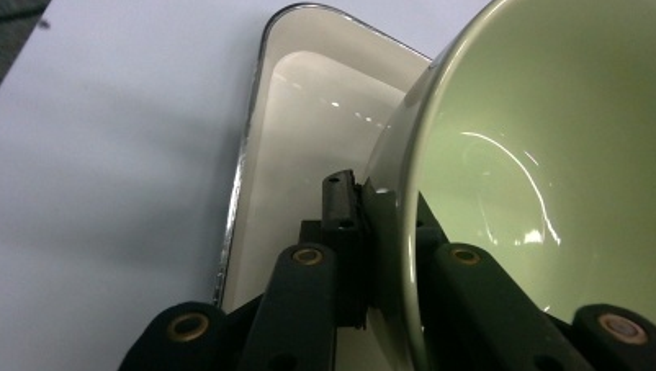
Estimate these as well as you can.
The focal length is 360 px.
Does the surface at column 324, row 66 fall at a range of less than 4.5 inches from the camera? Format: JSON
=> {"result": false}
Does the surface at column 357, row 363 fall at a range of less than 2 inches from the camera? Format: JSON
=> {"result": false}
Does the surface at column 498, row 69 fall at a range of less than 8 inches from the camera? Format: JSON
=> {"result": true}
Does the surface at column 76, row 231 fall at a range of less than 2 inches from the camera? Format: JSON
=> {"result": false}
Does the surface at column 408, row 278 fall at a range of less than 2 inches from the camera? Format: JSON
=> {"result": false}
